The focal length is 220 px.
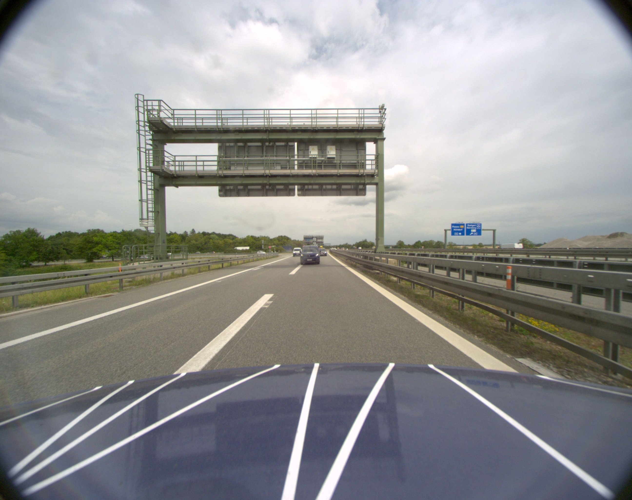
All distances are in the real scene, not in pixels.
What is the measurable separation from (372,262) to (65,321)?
12.4 meters

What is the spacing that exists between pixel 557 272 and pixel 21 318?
13266 millimetres

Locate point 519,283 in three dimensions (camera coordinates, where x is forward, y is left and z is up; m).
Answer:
(3.47, -3.16, -0.48)

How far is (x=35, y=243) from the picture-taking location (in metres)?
75.6

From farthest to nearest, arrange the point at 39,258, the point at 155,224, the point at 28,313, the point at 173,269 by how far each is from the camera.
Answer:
the point at 39,258
the point at 155,224
the point at 173,269
the point at 28,313

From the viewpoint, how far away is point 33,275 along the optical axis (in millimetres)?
40258

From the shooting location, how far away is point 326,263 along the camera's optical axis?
22.5 m

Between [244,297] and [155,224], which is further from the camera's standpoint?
[155,224]

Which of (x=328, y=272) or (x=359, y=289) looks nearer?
(x=359, y=289)

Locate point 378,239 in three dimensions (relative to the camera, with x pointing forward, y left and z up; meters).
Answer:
(14.52, -4.02, 0.85)

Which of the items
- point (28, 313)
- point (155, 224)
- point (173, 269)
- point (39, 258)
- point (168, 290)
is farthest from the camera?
point (39, 258)

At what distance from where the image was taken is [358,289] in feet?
28.3

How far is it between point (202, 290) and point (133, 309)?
112 inches

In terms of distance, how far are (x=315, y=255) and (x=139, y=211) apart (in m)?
12.9

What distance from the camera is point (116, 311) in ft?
21.3

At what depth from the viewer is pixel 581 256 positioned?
17.8 m

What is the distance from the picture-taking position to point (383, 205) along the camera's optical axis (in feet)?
47.5

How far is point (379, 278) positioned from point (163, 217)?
14289 mm

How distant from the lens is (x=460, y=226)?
70.0 metres

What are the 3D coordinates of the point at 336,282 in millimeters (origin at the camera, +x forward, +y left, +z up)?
(10434, -884, -1401)

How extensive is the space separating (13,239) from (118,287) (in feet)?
350

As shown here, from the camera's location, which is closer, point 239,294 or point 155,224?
point 239,294

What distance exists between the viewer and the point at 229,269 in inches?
744
